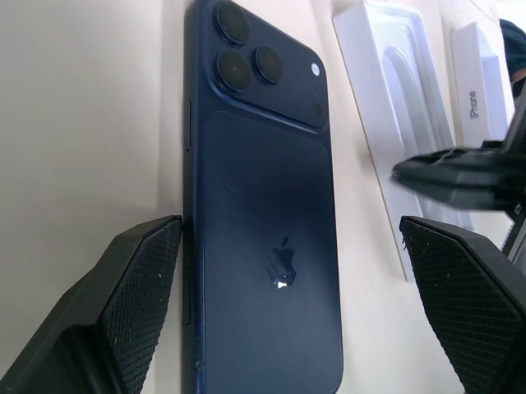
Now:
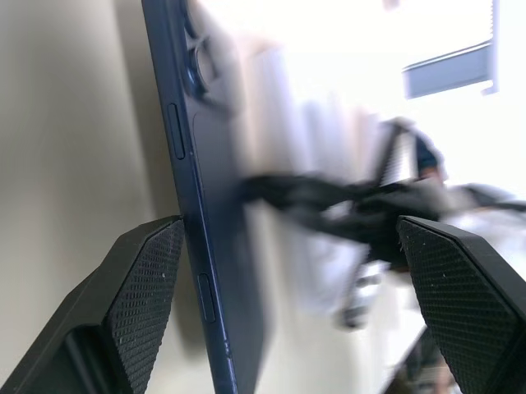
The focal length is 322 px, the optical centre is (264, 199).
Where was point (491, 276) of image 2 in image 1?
on the gripper
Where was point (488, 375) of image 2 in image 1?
on the gripper
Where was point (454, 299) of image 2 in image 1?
on the gripper
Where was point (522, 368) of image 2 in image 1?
on the gripper
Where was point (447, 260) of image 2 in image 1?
on the gripper
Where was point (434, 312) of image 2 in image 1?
on the gripper
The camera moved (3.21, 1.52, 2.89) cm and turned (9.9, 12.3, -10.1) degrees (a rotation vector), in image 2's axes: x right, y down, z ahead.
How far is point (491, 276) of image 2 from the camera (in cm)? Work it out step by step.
Same point in image 1: it moves with the camera, so can't triangulate
Depth ≈ 6.3 cm
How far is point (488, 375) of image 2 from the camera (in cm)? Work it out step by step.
Same point in image 1: it moves with the camera, so can't triangulate
Depth ≈ 6.2 cm
